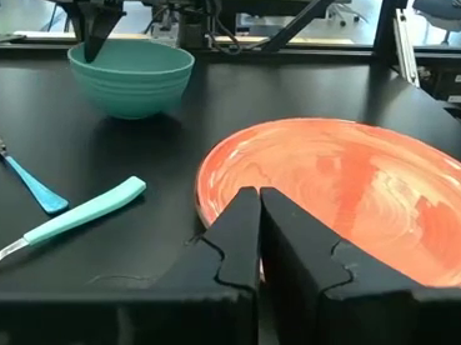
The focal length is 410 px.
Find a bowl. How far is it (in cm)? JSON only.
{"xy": [131, 78], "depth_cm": 43.8}
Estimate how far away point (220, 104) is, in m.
0.562
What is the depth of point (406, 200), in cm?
36.9
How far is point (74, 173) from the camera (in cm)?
40.8
